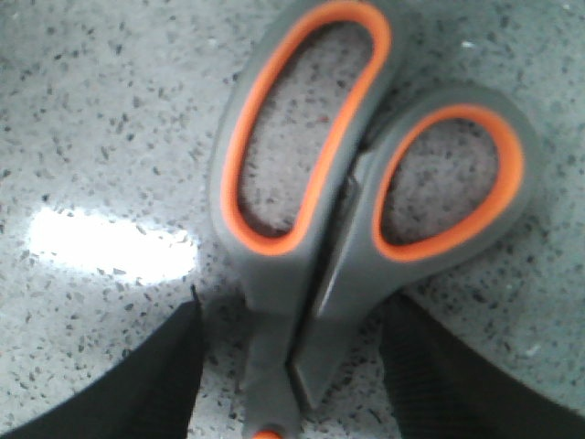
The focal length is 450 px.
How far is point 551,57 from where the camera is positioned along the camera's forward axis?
0.120 meters

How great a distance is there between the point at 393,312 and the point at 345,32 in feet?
0.234

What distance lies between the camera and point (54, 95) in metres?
0.122

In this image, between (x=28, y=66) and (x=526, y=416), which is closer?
(x=526, y=416)

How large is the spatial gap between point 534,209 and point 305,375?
3.02 inches

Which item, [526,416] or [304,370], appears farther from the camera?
[304,370]

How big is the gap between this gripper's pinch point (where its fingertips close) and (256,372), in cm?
1.7

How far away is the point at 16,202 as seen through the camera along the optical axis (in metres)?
0.125

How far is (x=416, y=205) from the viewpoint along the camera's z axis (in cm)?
12.2

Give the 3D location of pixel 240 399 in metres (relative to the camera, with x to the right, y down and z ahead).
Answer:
(-0.016, 0.054, 0.129)

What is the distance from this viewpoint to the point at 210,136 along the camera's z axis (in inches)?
4.79

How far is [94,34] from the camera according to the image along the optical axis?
0.120 m

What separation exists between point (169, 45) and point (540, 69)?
3.89 inches

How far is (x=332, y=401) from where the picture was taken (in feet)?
0.425

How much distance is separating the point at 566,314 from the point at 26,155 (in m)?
0.156

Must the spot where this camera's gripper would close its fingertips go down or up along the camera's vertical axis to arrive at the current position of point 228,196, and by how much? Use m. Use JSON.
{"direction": "up", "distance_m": 0.035}

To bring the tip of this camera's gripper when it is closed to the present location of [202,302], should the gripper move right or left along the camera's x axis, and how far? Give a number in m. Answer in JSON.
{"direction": "left", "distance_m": 0.027}

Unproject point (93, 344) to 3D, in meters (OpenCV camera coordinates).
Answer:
(-0.057, 0.038, 0.128)

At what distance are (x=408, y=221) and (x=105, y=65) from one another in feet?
0.301

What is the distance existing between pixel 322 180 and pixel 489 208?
0.044 m

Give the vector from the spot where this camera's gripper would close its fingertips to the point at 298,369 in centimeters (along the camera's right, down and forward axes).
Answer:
(0.0, 1.1, 0.3)

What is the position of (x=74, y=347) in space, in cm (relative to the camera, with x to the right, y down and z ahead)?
(-6.3, 3.9, 12.9)

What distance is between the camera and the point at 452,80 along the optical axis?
119 mm

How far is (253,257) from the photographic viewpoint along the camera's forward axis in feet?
0.376

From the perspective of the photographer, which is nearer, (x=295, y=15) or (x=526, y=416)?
(x=526, y=416)
